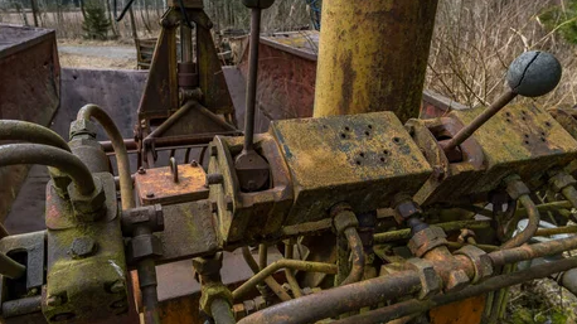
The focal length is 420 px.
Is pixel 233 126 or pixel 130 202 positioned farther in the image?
pixel 233 126

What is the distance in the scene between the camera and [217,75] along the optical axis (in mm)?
2432

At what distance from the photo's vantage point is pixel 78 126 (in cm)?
90

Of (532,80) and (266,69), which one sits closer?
(532,80)

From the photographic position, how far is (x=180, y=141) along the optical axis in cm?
226

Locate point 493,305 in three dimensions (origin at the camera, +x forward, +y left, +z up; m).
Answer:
(0.99, -0.48, -0.34)

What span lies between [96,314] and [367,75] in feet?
2.54

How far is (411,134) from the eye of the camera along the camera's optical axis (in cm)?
86

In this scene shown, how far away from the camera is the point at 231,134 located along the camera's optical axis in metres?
2.32

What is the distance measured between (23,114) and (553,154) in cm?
289

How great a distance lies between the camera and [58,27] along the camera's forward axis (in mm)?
14333

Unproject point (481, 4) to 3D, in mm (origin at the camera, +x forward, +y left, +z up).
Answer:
(4600, -2083, 1700)

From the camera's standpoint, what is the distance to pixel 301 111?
3373mm

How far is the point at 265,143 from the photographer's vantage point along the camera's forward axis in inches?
29.2

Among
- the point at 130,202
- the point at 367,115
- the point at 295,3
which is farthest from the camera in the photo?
the point at 295,3

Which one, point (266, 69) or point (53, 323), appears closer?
point (53, 323)

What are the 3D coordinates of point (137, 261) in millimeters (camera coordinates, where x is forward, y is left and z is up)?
(685, 252, -166)

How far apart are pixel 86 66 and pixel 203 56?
8130 millimetres

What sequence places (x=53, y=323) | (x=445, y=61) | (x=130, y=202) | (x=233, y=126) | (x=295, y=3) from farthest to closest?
(x=295, y=3) > (x=445, y=61) > (x=233, y=126) > (x=130, y=202) > (x=53, y=323)

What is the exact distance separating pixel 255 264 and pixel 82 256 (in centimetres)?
60

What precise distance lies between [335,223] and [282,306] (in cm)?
18

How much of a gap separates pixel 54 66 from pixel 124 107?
0.60 metres

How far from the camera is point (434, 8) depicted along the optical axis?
1050mm
